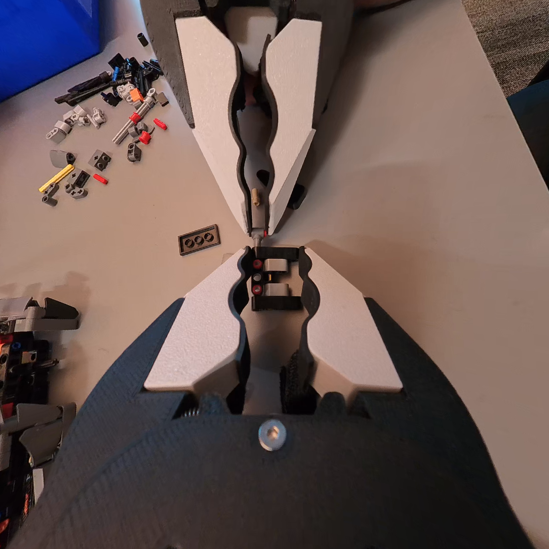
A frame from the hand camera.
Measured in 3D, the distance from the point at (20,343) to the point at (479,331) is 0.290 meters.
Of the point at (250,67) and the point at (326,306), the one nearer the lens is the point at (326,306).
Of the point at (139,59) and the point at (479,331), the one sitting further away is the point at (139,59).
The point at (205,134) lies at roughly 0.119 meters from the camera.
